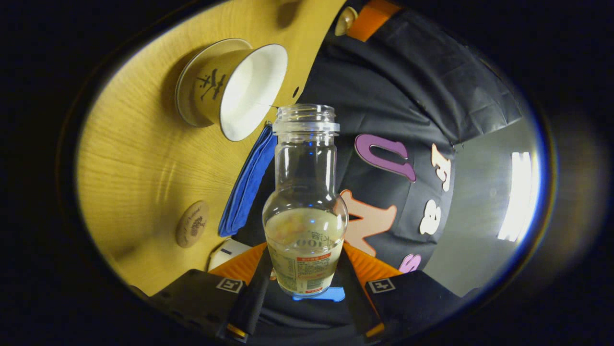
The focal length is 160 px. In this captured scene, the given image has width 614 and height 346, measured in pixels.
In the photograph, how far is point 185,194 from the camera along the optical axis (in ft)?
0.520

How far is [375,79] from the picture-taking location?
2.179ft

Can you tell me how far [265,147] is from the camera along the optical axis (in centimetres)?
42.5

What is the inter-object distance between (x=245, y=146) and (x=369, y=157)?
0.538 metres

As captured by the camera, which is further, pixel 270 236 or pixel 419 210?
pixel 419 210

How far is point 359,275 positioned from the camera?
0.078 m

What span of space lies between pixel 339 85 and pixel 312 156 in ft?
2.833

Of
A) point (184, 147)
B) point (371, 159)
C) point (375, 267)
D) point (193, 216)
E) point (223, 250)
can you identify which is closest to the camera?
point (375, 267)

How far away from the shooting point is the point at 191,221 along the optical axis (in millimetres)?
177

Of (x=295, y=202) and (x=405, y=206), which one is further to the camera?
(x=405, y=206)

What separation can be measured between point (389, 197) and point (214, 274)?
29.31 inches

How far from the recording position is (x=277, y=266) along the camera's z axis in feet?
0.323

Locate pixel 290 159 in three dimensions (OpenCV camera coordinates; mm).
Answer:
(-10, -12, 87)

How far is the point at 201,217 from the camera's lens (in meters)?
0.218

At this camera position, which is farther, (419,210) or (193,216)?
(419,210)

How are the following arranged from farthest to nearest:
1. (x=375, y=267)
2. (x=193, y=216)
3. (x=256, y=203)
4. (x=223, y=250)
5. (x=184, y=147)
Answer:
(x=256, y=203) → (x=223, y=250) → (x=193, y=216) → (x=184, y=147) → (x=375, y=267)

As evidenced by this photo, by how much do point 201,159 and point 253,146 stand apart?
0.219 m

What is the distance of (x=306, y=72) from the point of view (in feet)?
1.684

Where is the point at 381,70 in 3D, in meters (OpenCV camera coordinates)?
(0.428, -0.702, 0.606)

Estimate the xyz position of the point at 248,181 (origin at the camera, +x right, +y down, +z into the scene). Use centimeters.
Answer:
(-16.7, 1.5, 41.4)

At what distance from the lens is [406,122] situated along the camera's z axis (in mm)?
739

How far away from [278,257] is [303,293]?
0.062m

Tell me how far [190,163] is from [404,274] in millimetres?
241
